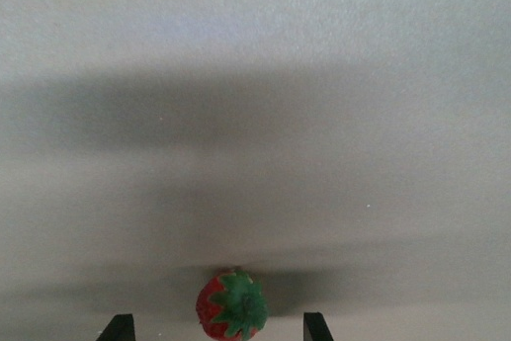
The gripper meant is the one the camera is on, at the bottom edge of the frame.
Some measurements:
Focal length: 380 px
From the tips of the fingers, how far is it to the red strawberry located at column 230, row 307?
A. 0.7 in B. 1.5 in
A
